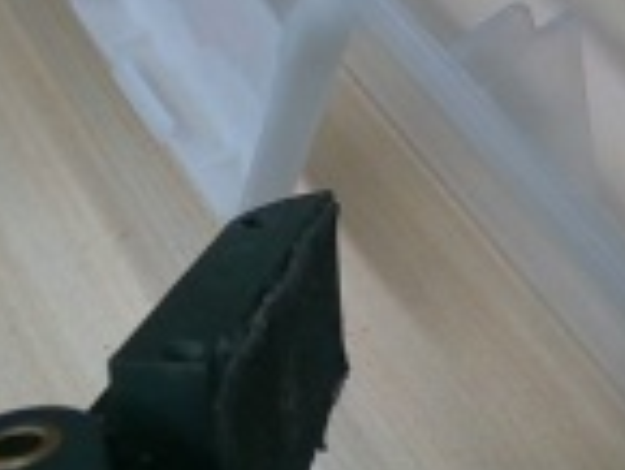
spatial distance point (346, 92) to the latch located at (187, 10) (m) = 0.074
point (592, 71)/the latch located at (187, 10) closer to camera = latch located at (187, 10)
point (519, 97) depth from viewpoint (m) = 0.217
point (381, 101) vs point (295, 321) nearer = point (295, 321)
